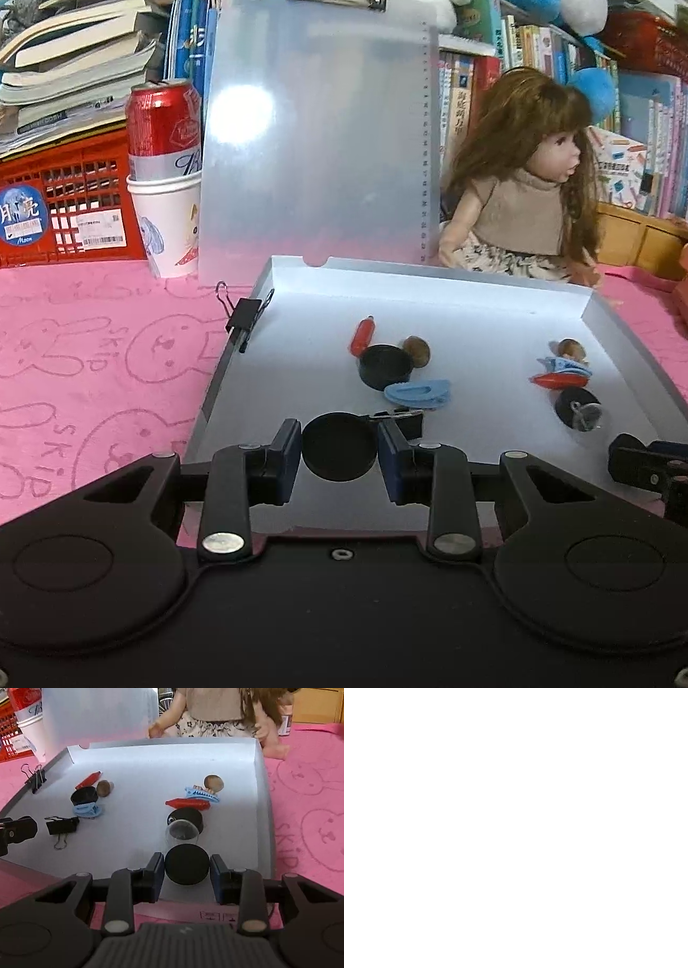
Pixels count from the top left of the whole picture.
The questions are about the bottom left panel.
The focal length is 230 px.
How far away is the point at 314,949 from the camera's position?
45 millimetres

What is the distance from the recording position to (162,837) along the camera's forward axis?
220mm

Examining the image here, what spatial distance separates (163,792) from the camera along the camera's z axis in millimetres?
265

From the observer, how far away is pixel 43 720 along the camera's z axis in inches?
14.03

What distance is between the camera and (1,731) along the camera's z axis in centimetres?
43.2

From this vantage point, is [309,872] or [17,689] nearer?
[309,872]

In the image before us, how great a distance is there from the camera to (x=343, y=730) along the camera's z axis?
321 mm

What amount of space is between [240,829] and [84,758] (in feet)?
0.887

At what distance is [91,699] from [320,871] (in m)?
0.412

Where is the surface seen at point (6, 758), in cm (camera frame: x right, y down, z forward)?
(-43.9, -16.6, 48.5)

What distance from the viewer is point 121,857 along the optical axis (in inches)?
8.28

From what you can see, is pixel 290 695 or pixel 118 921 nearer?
pixel 118 921

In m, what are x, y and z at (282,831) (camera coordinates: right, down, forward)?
(0.103, 0.005, 0.204)

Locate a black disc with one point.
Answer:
(186, 865)

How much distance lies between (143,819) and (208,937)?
192 mm

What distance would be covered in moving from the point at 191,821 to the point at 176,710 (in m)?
0.211

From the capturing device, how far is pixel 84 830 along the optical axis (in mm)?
241

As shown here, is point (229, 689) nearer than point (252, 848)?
No
